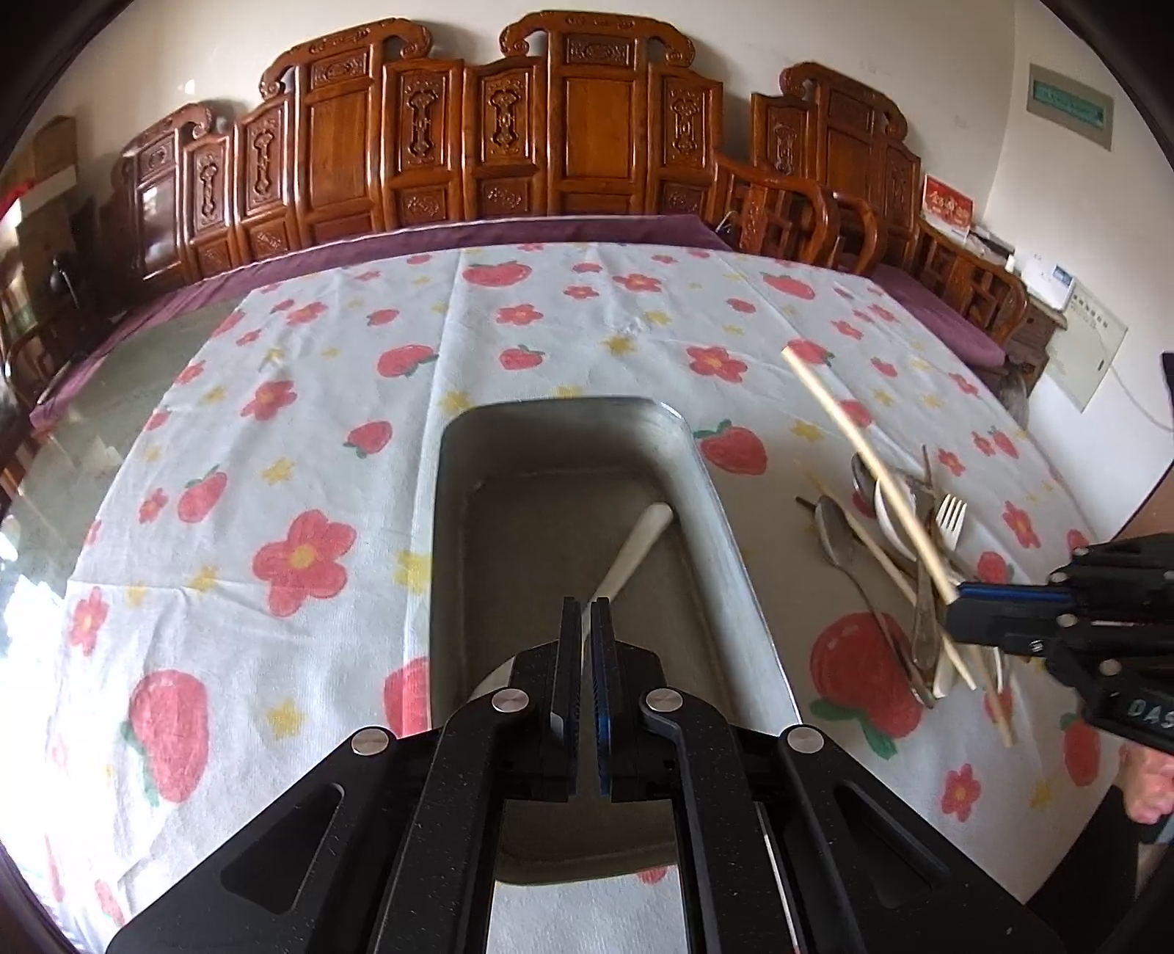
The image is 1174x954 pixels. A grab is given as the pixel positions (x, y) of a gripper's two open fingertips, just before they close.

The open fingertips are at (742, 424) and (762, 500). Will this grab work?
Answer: No

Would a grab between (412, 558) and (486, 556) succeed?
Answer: Yes

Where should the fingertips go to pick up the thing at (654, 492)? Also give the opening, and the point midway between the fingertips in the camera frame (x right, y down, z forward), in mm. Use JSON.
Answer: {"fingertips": [[405, 547], [494, 544]], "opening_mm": 43, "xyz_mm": [-63, 22, 200]}

